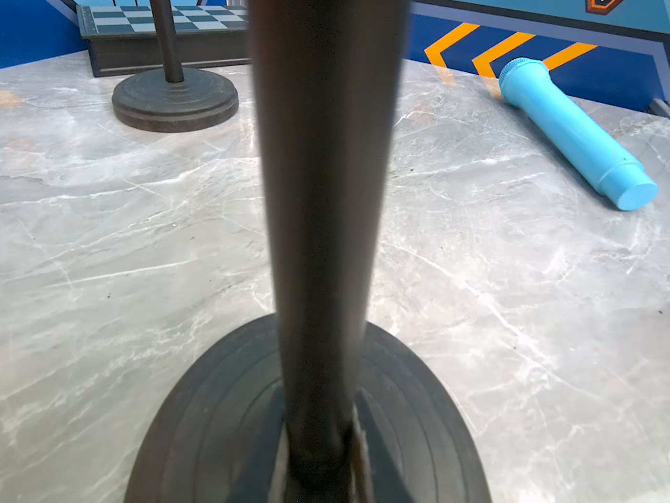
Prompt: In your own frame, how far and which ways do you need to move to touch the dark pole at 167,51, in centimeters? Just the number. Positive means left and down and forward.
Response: (+13.7, -8.3, +26.1)

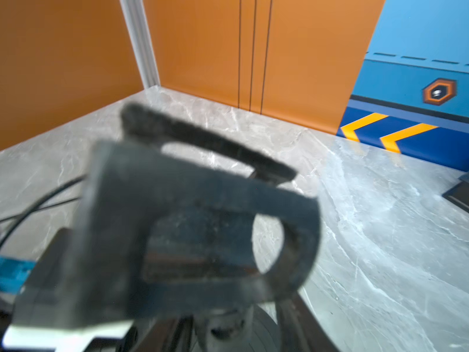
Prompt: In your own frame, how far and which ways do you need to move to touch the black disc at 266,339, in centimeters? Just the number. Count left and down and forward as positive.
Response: (-2.7, +11.9, +3.5)

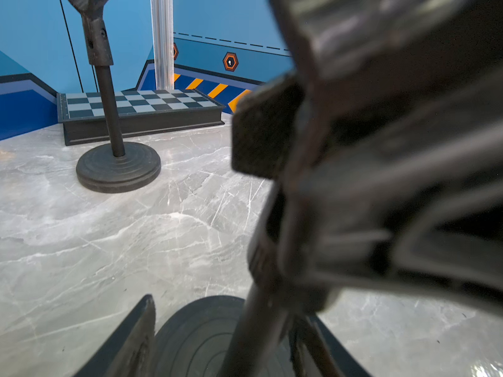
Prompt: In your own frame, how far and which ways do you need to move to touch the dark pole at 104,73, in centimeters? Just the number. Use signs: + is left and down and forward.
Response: (+13.9, -8.5, +21.4)

